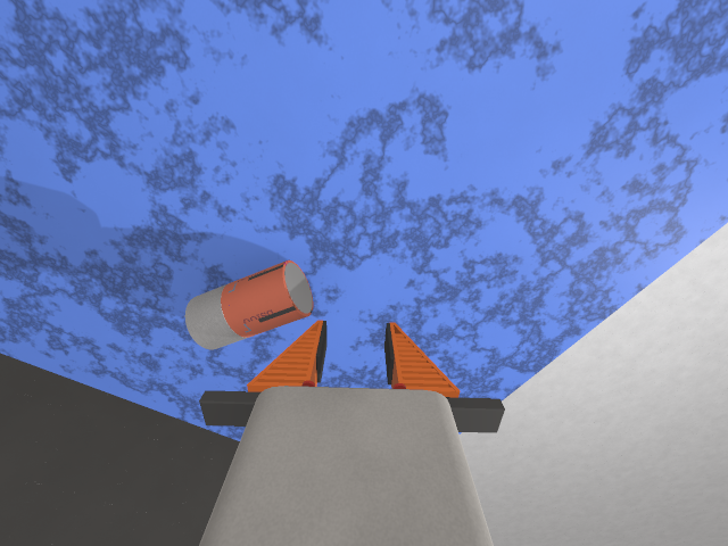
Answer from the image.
Prompt: Tell me if the battery at <249, 306> is beyond 7 centimetres from the camera. True or false?
Response: True

Prompt: distance from camera to the surface at <72, 473>?
Response: 23.0 centimetres

Prompt: The surface at <684, 48> and the surface at <149, 283>: which one is nearer to the camera?
Response: The surface at <684, 48>

Prompt: Distance to the surface at <601, 486> exceeds distance to the surface at <221, 364> by how much?
Response: 167.5 centimetres

Prompt: I'd like the distance from the camera to the surface at <610, 419>.
Response: 159.6 centimetres

Prompt: Depth to the surface at <725, 258>, please.
Response: 116.5 centimetres

